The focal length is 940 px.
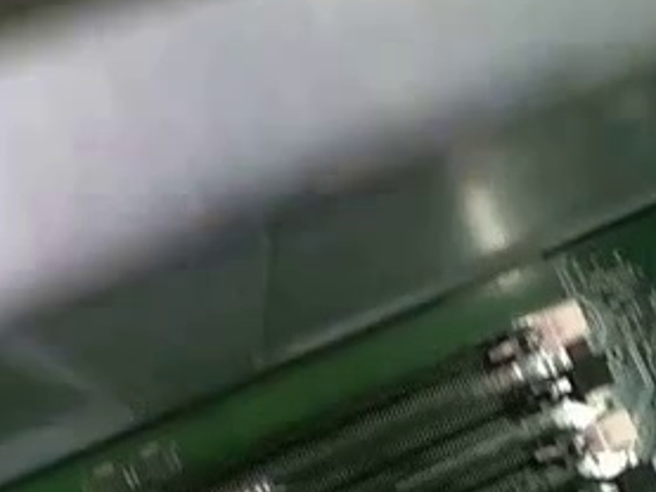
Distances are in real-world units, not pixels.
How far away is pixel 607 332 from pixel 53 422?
0.10 m

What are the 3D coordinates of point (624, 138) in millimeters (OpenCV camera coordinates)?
(35, -12, 110)

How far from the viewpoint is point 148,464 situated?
166 millimetres

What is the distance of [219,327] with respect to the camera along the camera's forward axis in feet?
0.38

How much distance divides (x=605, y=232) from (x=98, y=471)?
10.6cm

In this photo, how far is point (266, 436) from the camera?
0.554 feet

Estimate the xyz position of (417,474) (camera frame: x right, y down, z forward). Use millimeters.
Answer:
(17, 42, 169)

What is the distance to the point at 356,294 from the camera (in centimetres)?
14.0

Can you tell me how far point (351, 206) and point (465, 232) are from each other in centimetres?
4.3

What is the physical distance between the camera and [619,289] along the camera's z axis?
183mm

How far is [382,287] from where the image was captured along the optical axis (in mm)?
143

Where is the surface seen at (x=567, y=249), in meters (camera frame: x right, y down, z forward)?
(0.047, 0.001, 0.183)

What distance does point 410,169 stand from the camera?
0.08 m

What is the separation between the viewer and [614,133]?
0.10 metres

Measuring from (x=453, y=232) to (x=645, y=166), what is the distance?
0.125ft

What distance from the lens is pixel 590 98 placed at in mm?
83

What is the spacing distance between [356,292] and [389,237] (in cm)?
3.1
